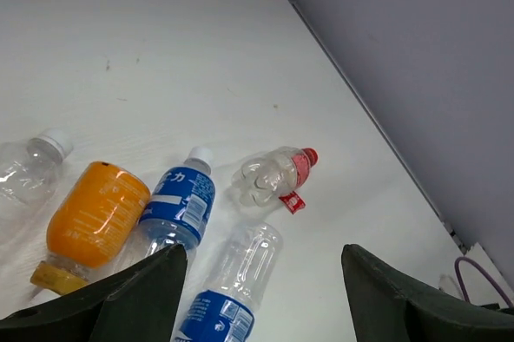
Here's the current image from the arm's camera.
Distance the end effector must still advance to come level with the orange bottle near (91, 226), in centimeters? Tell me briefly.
The orange bottle near (91, 226): 8.9 cm.
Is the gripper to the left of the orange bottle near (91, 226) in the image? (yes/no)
No
